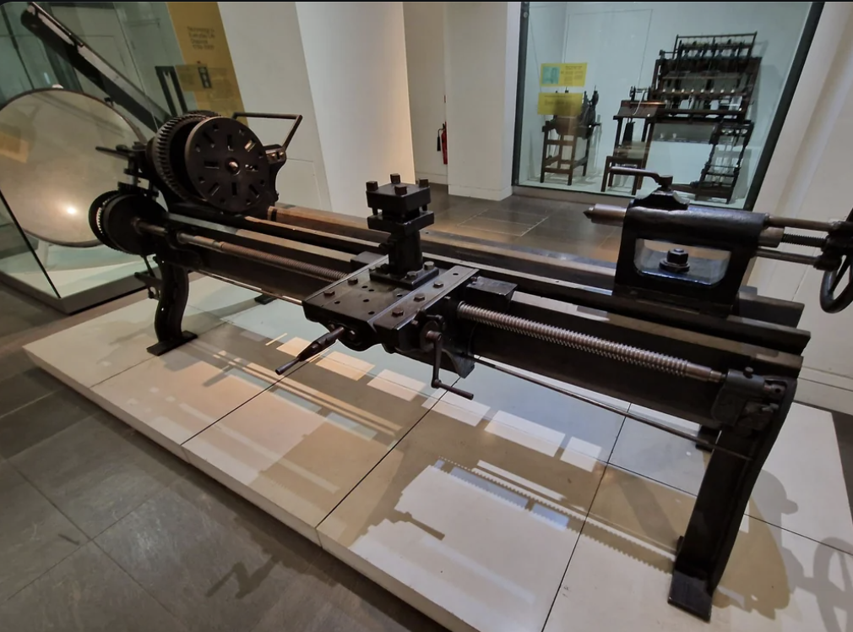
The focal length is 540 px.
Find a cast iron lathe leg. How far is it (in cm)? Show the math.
Location: (721, 511)
Edges: (681, 607), (786, 379)
Apparent size = sqrt((786 - 681)^2 + (607 - 379)^2) = 251 px
True size: about 72.1 cm
Distance = focal length * true size / apparent size = 540 * 72.1 / 251 = 155.1 cm
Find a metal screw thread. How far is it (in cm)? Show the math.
Location: (590, 344)
Edges: (459, 310), (720, 379)
Apparent size = sqrt((720 - 459)^2 + (379 - 310)^2) = 270 px
True size: about 71.4 cm
Distance = focal length * true size / apparent size = 540 * 71.4 / 270 = 142.8 cm
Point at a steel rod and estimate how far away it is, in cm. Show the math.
Location: (611, 409)
Edges: (474, 360), (750, 460)
Apparent size = sqrt((750 - 474)^2 + (460 - 360)^2) = 294 px
True size: about 79.7 cm
Distance = focal length * true size / apparent size = 540 * 79.7 / 294 = 146.4 cm
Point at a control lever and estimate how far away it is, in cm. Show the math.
Location: (313, 349)
Edges: (275, 373), (345, 329)
Apparent size = sqrt((345 - 275)^2 + (373 - 329)^2) = 83 px
True size: about 21.2 cm
Distance = focal length * true size / apparent size = 540 * 21.2 / 83 = 137.9 cm
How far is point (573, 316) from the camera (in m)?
1.543
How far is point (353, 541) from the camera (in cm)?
184.5
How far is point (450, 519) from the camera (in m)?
1.917
